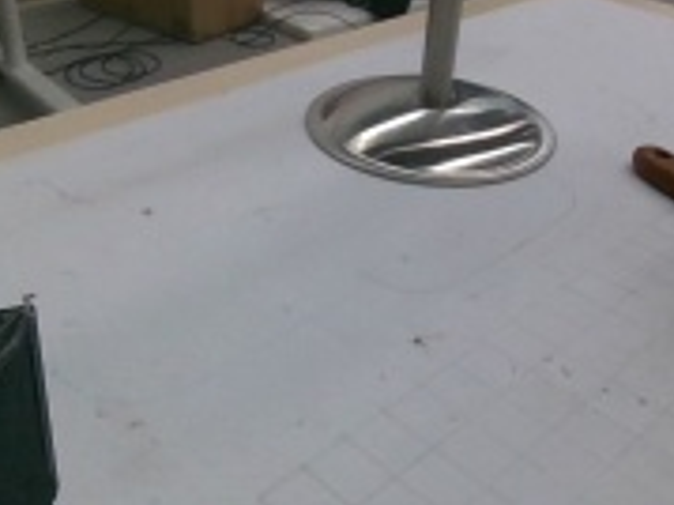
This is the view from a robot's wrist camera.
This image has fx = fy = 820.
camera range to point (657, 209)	0.43 metres.
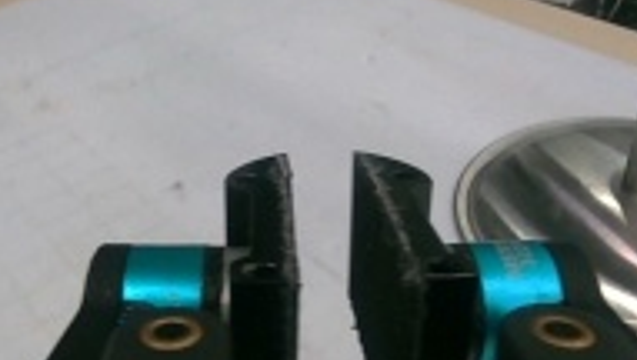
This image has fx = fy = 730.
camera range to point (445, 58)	0.44 metres.
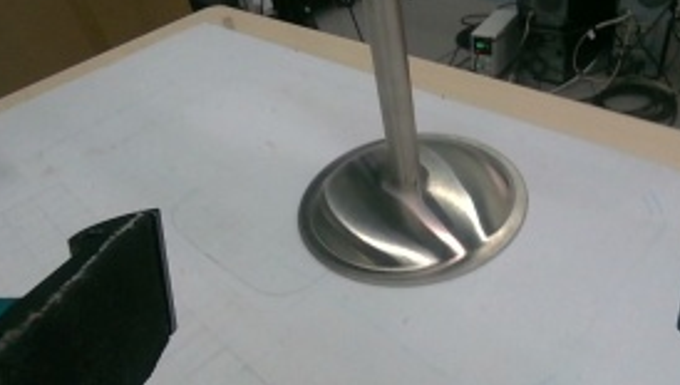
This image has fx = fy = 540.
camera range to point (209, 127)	0.48 metres.
